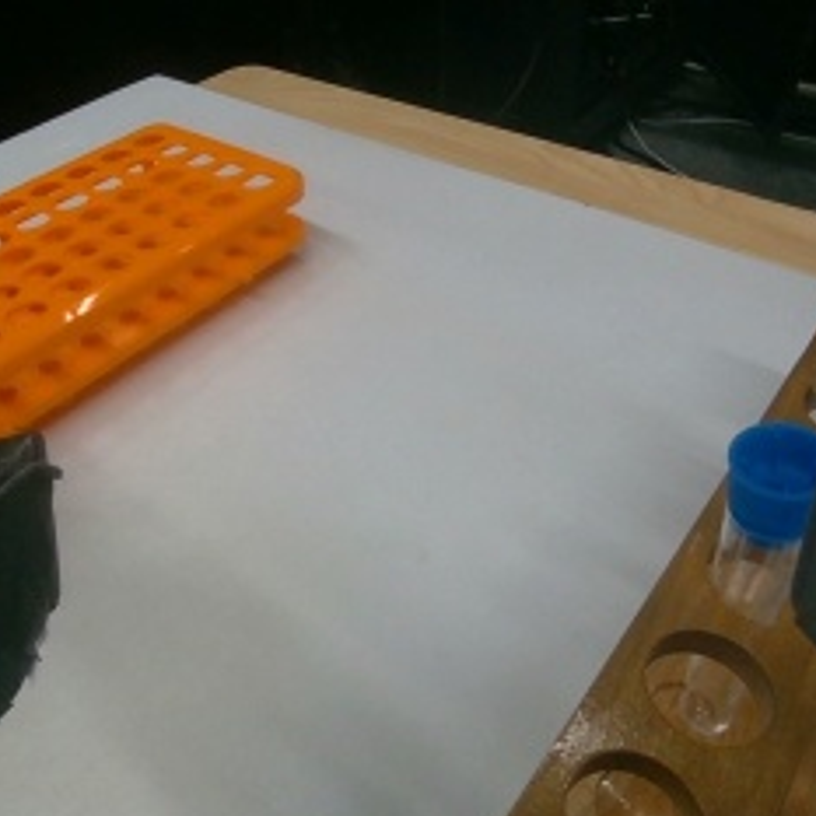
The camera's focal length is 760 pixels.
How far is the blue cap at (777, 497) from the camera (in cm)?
12.8
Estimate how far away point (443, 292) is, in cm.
37.8
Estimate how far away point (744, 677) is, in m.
0.145
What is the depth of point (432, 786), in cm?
21.2
